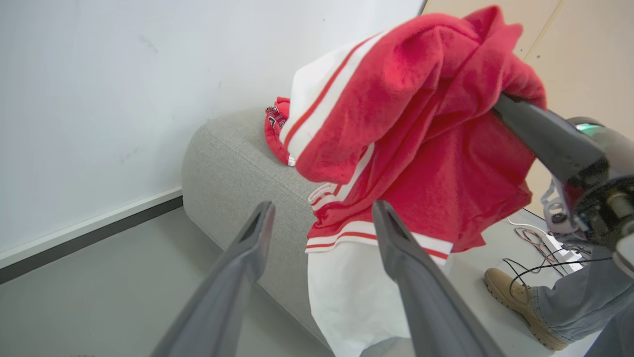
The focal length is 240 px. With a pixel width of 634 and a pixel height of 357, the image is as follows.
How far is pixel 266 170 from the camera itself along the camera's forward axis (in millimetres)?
424

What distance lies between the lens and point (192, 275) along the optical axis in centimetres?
56.9

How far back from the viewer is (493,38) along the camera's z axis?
117mm

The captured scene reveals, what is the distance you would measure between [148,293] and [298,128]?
579mm

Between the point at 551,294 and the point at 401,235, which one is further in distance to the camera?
the point at 551,294

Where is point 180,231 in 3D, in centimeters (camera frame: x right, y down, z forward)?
(-37.7, 11.8, 65.3)

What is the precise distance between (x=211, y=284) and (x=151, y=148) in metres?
0.624

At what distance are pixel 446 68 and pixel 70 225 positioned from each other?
0.720 m

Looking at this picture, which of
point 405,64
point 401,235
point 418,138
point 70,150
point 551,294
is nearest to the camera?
point 401,235

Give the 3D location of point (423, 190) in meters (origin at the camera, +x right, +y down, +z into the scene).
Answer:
(0.072, 0.001, 0.164)

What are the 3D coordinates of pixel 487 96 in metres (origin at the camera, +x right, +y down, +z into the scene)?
(0.087, -0.047, 0.122)

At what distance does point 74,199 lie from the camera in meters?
0.477

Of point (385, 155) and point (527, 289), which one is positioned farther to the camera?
point (527, 289)

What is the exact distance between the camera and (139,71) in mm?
454

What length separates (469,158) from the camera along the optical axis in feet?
0.526

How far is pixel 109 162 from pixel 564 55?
1.517 m

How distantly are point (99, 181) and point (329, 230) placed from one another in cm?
56.0

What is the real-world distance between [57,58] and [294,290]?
1.756 feet

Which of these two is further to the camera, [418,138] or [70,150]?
[70,150]

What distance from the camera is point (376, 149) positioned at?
0.513 ft

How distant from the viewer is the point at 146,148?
55.0 centimetres

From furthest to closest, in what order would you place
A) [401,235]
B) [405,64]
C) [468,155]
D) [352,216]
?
[352,216]
[468,155]
[405,64]
[401,235]

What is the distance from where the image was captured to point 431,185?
16.1cm
